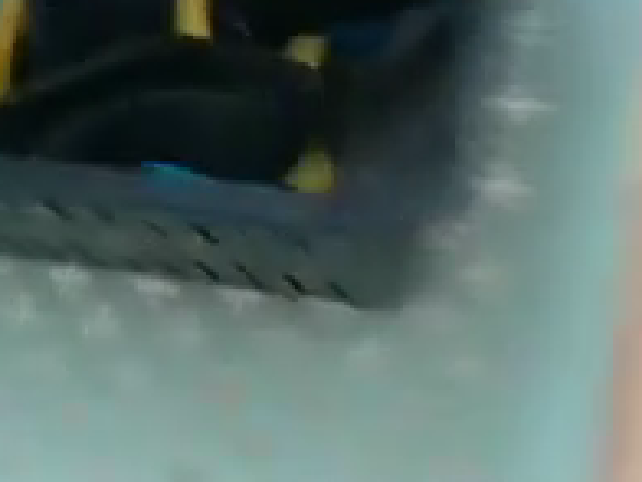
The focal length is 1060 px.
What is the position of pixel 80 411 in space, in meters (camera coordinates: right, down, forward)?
(-0.040, 0.028, 0.172)

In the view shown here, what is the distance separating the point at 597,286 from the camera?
0.321m

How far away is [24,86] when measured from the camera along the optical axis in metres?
0.179

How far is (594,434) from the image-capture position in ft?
0.982

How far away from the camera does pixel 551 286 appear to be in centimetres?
32.3

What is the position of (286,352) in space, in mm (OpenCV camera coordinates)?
(-6, 18, 167)

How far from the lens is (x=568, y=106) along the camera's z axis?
0.353 metres

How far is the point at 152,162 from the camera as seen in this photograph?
17.2 centimetres

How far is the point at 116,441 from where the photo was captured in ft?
0.550

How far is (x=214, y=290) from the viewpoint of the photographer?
17.5 centimetres

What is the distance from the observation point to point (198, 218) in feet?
0.489

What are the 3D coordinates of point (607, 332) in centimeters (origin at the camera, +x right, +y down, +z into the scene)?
(8.4, 2.7, 31.3)
